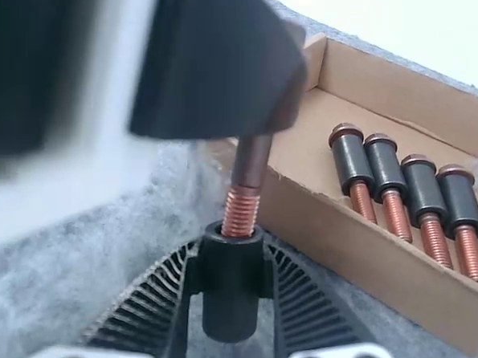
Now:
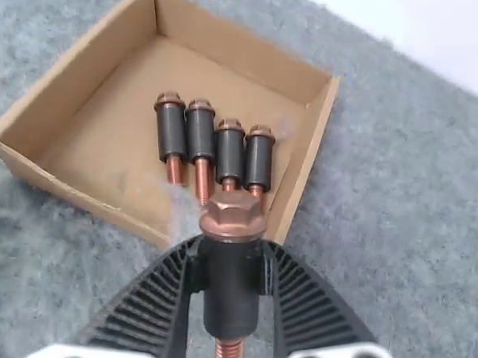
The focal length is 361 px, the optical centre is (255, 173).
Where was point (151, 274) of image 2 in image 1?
on the gripper
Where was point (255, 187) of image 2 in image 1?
[464, 227]
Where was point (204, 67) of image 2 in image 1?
[367, 117]
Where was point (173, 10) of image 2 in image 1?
[341, 62]
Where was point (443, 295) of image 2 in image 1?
out of view
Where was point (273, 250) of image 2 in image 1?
on the gripper
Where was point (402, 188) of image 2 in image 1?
out of view
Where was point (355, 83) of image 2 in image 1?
out of view
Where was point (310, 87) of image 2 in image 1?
out of view
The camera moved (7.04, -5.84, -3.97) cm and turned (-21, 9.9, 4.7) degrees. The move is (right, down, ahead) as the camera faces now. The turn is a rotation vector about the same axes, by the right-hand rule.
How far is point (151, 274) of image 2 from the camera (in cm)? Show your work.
In image 1: it moves with the camera, so can't triangulate
Depth ≈ 10.1 cm
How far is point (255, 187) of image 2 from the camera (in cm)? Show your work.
In image 1: (464, 227)
Lens distortion: small
With the camera's turn undone = (464, 227) rotated by (21, -9.9, -4.7) degrees = (389, 80)
Shift in x = 389 - 255 = 134 px
Pixels from centre = 389 - 255 = 134 px
Depth = (focal length × move right - pixels from centre × move ahead) / shift = (361 × 7.04 - 134 × (-3.97)) / 134 = (2541.44 - (-531.98)) / 134 = 3073.42 / 134 = 22.9 cm
